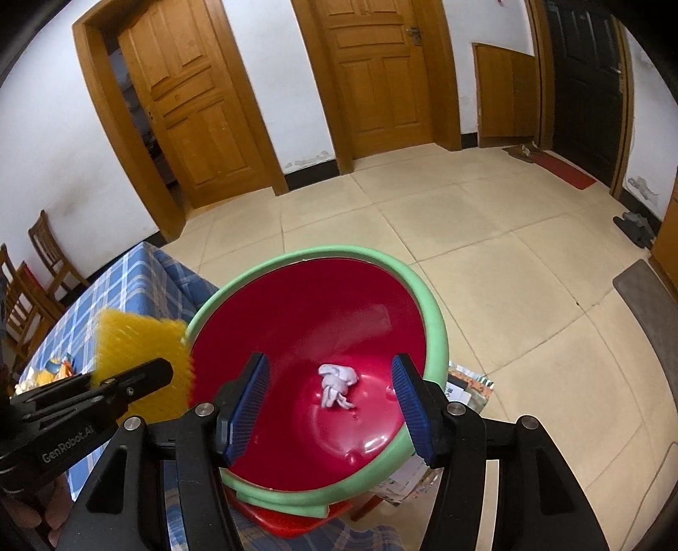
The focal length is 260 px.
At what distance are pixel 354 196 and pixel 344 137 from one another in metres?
0.45

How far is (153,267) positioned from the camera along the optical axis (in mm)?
358

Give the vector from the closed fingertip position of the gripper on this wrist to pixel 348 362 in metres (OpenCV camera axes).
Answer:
(0.023, 0.079, 0.282)

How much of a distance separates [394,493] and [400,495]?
10mm

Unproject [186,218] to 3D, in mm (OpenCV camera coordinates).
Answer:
(-1205, -595, 1860)

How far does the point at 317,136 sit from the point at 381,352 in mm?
1484

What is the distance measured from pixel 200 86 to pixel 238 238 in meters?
1.14

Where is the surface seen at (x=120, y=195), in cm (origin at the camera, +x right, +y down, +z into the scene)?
(-146.8, -65.6, 128.1)

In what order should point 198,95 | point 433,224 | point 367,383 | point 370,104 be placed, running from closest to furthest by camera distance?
point 367,383 < point 433,224 < point 198,95 < point 370,104

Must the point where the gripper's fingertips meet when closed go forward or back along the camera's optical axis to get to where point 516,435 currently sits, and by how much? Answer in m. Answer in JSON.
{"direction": "back", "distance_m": 0.072}

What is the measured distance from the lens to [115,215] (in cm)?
136.1

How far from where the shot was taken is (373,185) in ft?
4.73

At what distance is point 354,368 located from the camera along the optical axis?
412 mm

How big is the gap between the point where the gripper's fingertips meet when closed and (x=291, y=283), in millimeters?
180

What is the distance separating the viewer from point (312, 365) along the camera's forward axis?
406mm

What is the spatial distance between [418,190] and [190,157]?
1.62 meters

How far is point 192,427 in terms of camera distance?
2.48 inches

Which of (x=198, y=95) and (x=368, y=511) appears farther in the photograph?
(x=198, y=95)

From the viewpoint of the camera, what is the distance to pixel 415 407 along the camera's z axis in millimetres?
83

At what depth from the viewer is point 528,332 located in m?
0.65

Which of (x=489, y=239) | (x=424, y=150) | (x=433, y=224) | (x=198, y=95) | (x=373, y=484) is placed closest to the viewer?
(x=373, y=484)

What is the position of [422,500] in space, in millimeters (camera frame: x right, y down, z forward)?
(186, 437, 390)

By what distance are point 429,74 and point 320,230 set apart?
150.9 centimetres

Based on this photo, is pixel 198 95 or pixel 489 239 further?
pixel 198 95

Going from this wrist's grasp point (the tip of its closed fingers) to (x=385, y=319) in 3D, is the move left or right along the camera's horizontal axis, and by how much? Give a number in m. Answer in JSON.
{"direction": "right", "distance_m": 0.059}

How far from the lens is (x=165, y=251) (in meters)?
1.58

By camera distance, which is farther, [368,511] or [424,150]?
[424,150]
